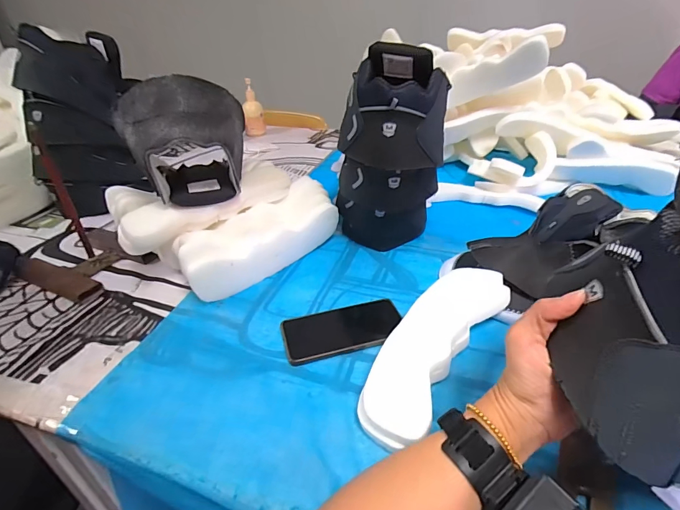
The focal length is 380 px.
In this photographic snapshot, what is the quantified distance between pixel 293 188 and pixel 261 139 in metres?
0.651

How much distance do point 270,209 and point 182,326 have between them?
0.229 meters

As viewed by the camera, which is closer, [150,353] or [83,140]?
[150,353]

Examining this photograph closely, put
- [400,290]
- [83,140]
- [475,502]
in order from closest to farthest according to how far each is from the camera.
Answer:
[475,502], [400,290], [83,140]

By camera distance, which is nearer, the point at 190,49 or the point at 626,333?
the point at 626,333

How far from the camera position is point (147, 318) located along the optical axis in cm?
54.0

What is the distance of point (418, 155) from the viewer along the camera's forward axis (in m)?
0.531

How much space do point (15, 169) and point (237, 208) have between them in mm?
491

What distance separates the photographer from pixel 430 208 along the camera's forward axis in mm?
807

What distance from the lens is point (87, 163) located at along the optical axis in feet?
2.574

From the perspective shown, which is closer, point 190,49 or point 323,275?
point 323,275

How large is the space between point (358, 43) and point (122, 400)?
1639 mm

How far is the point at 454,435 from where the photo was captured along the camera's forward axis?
0.295 metres

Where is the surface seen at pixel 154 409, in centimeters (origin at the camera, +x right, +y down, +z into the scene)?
(-20.4, 17.0, 41.5)

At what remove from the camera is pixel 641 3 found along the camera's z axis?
1.779 meters

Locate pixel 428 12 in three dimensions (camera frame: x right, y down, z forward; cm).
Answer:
(39.7, -108.7, 168.8)

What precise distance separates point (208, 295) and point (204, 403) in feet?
0.541

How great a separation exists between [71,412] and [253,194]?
0.397 meters

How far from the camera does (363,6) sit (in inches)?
63.00

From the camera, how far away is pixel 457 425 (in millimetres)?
300

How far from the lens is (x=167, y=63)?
1.237 m

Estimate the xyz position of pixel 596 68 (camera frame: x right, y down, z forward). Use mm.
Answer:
(1372, -1000, 2011)

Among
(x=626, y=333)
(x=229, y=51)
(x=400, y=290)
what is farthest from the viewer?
(x=229, y=51)
